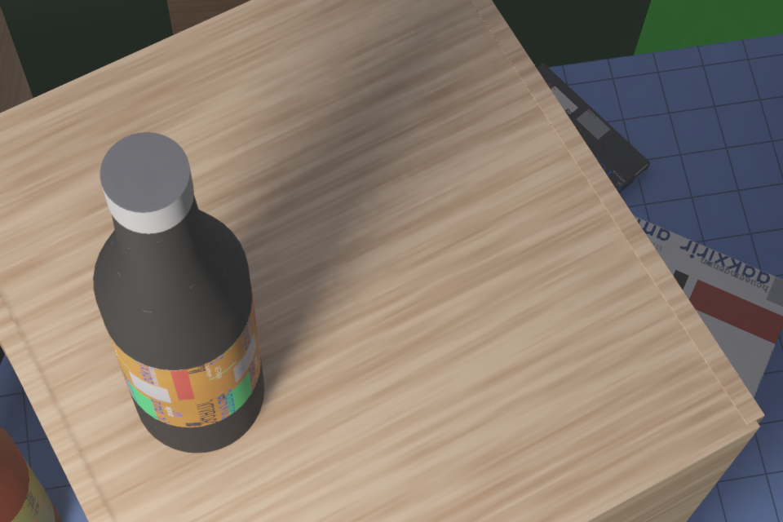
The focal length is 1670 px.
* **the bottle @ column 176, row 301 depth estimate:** 61 cm
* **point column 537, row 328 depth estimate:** 79 cm
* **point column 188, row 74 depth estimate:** 84 cm
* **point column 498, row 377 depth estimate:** 78 cm
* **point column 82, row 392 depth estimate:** 77 cm
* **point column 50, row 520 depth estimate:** 122 cm
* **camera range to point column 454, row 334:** 79 cm
